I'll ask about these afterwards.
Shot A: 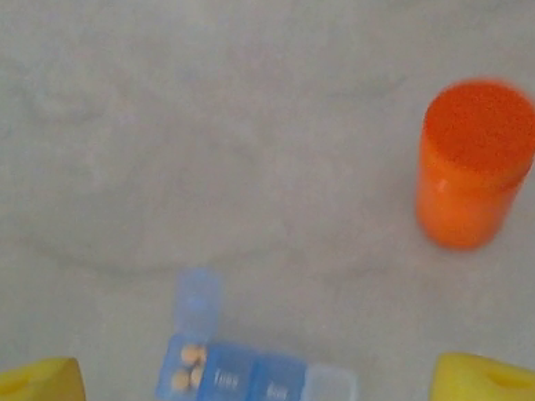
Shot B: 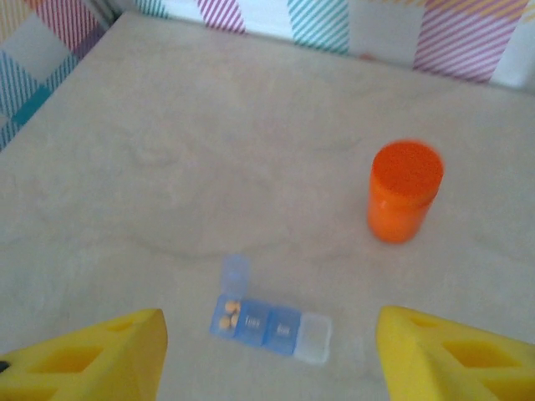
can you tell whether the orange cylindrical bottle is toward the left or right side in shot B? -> Right.
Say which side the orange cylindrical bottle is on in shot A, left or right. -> Right.
